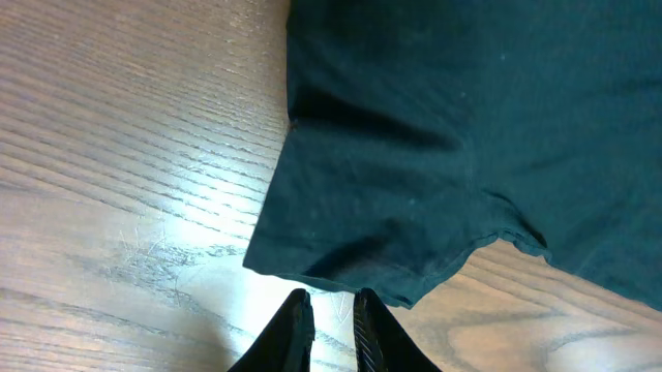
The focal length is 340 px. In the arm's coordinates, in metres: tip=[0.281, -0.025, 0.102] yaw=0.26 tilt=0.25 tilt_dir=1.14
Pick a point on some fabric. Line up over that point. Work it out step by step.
Fabric: at (474, 104)
Where the gripper would land: (301, 193)
Error right in the image ≈ 0.104 m
Error up in the image ≈ 0.053 m
Image right, in the arm's axes = (cos(yaw), sin(yaw)) = (cos(0.26), sin(0.26)) = (0.966, 0.257)
Image up, in the arm's axes = (-sin(yaw), cos(yaw)) = (-0.257, 0.966)
Move = error right × image right + error up × image up = 0.104 × (0.966, 0.257) + 0.053 × (-0.257, 0.966) = (0.087, 0.078) m
Target = tip + move = (0.281, -0.025) + (0.087, 0.078) = (0.368, 0.053) m
Length of the move = √(0.087² + 0.078²) = 0.117 m
Lined up already (within 0.02 m)? 0.117 ≥ 0.02, so no
